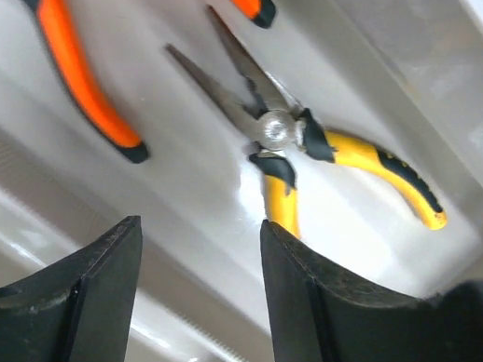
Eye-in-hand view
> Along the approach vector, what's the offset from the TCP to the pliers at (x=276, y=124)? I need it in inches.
The gripper's remaining advance to be level with the pliers at (x=276, y=124) is 1.9 in.
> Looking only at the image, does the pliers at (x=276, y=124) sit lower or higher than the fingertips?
The pliers at (x=276, y=124) is higher in the image.
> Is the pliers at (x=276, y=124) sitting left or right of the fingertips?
To reach the pliers at (x=276, y=124), the hand has to go right.
